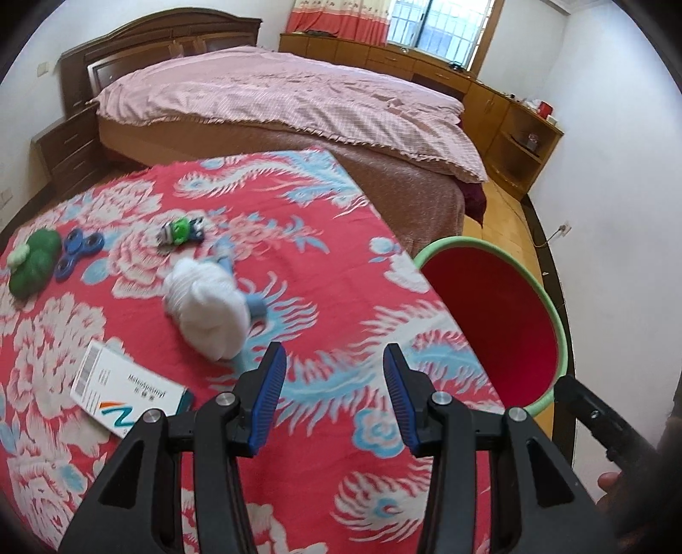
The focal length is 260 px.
Who's closer to the camera, the small green toy seen at (181, 232) or the pink quilt seen at (298, 98)?

small green toy

From this vantage point, how far off is the spot at (399, 76), in cm? Just the number.

210.9

Tell me the distance from the viewpoint to the red floral tablecloth seen at (341, 448). Use cm. Just the number.

13.8

If you measured from the camera, how much farther would the spot at (380, 75) be than the crumpled white tissue wad seen at (209, 307), in cm? Just the number.

142.6

I'd like to know how much farther the spot at (484, 114) is than the spot at (338, 476) from where the camera is. Use cm. Just the number.

179.3

